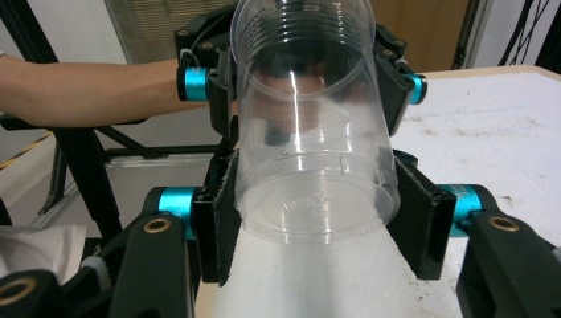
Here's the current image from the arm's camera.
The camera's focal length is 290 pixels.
In terms of distance to the camera, between the surface at 134,207 and the surface at 409,126 the larger belongs to the surface at 134,207.
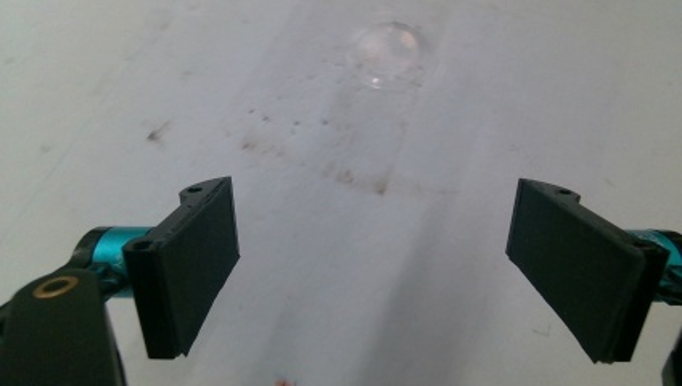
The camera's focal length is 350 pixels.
In terms of distance to the camera, between the surface at 53,282 and the surface at 332,37 the larger belongs to the surface at 332,37.
